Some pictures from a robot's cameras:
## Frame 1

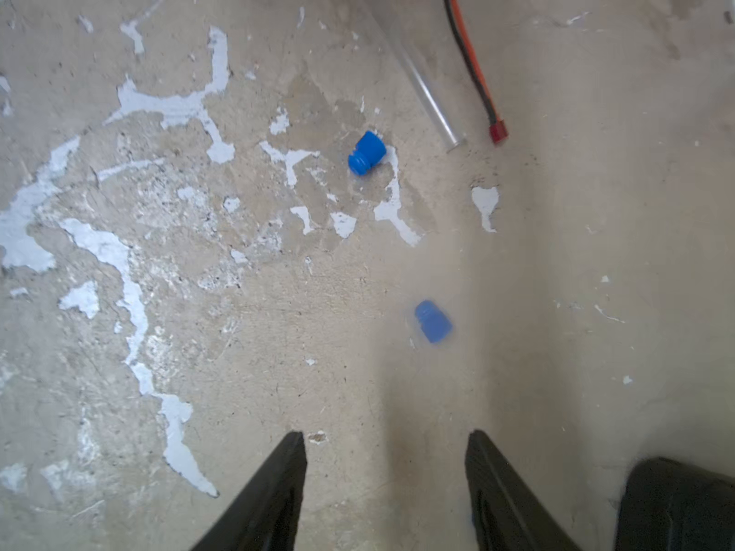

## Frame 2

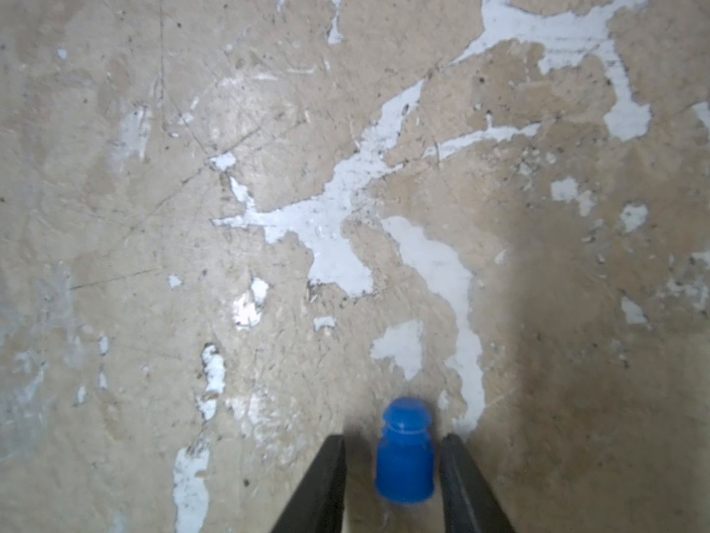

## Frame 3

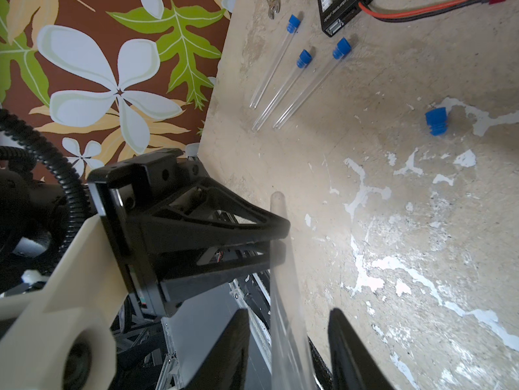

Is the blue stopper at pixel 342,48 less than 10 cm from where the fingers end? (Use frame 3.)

No

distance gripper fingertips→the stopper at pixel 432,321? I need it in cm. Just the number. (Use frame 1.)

9.3

